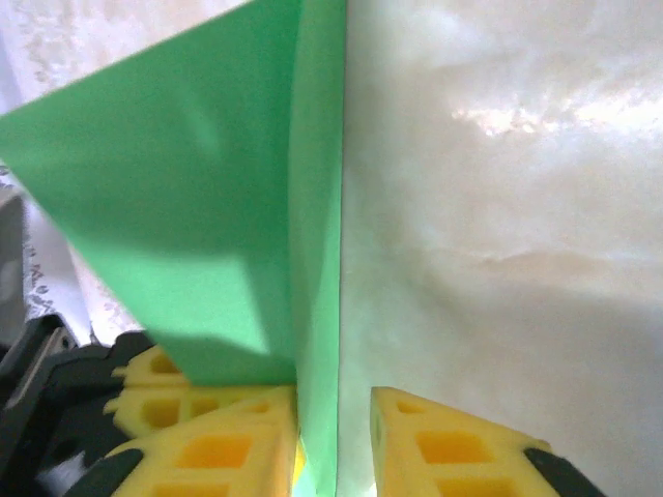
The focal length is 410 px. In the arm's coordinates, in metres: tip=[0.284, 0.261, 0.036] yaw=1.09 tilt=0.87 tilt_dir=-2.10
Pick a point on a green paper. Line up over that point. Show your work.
Green paper: at (167, 161)
Going straight down, the gripper lands at: (410, 358)
Gap right in the image: about -0.031 m
Gap up in the image: about 0.054 m
Image right, in the arm's axes = (cos(yaw), sin(yaw)) = (cos(1.09), sin(1.09)) = (0.462, 0.887)
Image up, in the arm's axes = (-sin(yaw), cos(yaw)) = (-0.887, 0.462)
Move = gap right * image right + gap up * image up = -0.031 * (0.462, 0.887) + 0.054 * (-0.887, 0.462) = (-0.062, -0.003) m
New position = tip + move = (0.284, 0.261) + (-0.062, -0.003) = (0.222, 0.258) m
Distance to move = sqrt((-0.062)^2 + (-0.003)^2) = 0.062 m
Lined up already (within 0.02 m)? 0.062 >= 0.02, so no
